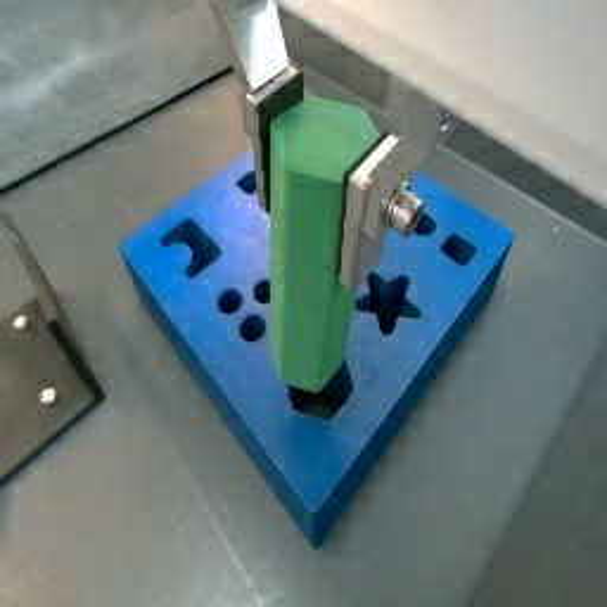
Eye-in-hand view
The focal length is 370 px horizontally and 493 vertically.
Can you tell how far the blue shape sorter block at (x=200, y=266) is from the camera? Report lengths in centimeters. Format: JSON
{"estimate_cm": 33.8}
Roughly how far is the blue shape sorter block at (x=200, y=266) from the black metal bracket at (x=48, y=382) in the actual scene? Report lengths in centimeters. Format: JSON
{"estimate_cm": 14.0}
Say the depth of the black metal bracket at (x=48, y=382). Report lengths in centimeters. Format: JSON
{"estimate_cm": 29.4}
